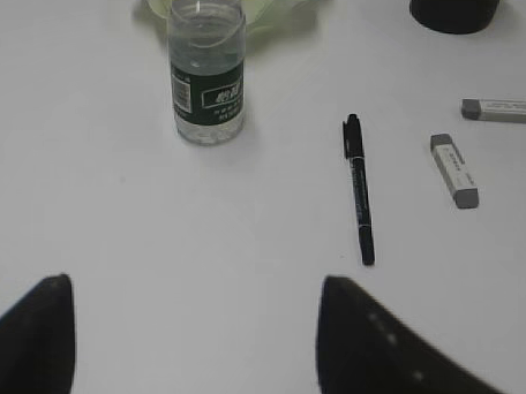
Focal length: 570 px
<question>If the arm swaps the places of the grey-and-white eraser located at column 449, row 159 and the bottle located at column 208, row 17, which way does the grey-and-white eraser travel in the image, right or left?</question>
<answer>Left</answer>
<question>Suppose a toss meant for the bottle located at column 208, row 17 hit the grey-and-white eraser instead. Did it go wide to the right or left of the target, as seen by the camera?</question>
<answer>Right</answer>
